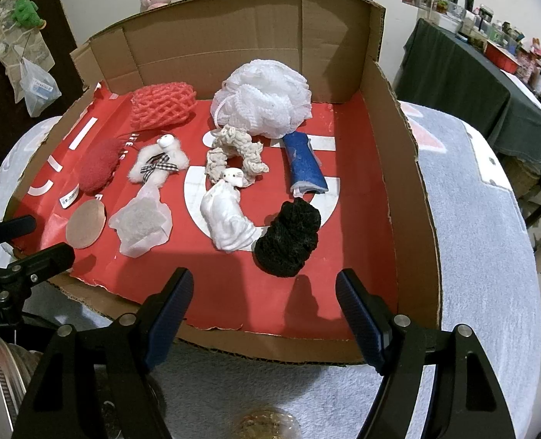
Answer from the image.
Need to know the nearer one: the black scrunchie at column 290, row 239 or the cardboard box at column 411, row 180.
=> cardboard box
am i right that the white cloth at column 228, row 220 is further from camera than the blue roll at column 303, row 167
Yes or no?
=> no
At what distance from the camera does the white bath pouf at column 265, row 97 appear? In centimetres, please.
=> 18.3
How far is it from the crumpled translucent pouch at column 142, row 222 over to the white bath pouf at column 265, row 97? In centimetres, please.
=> 14.3
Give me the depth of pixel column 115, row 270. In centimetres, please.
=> 16.0
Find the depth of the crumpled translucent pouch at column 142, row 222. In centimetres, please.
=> 16.4
